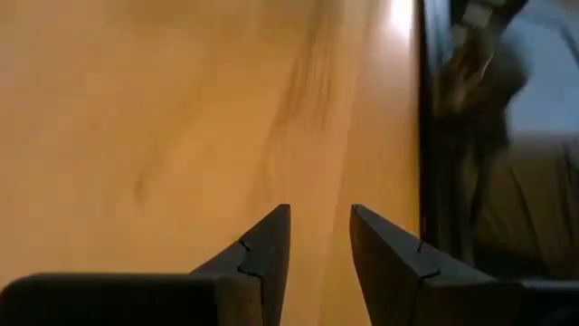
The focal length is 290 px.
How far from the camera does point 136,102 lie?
176 mm

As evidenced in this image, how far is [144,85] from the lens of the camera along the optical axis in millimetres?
184

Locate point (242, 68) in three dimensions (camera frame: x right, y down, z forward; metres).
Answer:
(-0.036, -0.069, 0.208)

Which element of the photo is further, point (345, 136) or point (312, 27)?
point (312, 27)

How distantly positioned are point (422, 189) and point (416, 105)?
0.244ft

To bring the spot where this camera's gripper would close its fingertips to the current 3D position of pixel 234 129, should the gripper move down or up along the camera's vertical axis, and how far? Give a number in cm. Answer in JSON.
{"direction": "up", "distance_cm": 4.2}

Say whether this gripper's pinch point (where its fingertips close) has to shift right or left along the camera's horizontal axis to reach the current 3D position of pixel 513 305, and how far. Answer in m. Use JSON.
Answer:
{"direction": "right", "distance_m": 0.018}

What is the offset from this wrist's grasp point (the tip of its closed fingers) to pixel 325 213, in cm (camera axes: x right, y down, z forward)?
(0.8, 0.7, 5.4)

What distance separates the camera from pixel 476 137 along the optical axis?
7.36 inches

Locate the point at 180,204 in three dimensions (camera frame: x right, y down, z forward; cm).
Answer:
(-5.7, 2.0, 15.0)

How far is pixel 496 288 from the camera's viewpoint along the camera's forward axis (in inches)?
1.57

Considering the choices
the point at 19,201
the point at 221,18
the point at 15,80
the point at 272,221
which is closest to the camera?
the point at 272,221

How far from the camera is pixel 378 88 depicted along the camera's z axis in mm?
227

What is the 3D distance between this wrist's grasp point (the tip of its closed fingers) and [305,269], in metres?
0.049

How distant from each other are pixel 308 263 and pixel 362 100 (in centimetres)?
12.6

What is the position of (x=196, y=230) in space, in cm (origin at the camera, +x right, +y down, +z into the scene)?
(-4.7, 3.2, 14.5)

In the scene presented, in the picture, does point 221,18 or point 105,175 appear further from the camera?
point 221,18

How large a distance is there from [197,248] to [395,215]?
0.112m

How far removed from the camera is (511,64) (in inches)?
6.69

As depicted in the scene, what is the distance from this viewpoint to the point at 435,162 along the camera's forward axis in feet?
0.631

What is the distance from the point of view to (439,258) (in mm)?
66

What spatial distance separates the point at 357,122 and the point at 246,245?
5.99 inches

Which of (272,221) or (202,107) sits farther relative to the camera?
(202,107)

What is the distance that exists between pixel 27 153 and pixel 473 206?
248 millimetres

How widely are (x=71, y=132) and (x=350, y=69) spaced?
0.628 ft

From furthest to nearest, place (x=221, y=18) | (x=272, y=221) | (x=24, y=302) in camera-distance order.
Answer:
1. (x=221, y=18)
2. (x=272, y=221)
3. (x=24, y=302)

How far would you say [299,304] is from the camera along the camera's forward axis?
0.137m
